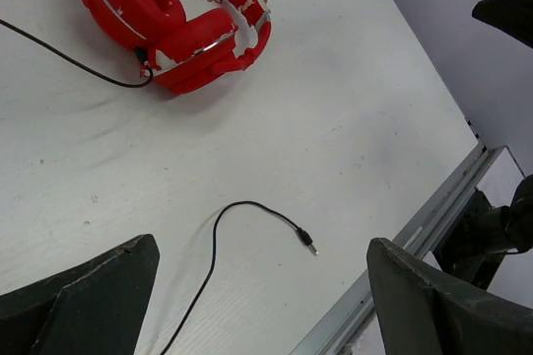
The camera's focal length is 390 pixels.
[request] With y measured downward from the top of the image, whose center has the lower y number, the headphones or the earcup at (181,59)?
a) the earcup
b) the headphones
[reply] b) the headphones
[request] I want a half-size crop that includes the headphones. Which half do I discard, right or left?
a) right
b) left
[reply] a) right
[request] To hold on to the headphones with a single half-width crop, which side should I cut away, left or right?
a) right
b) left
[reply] a) right
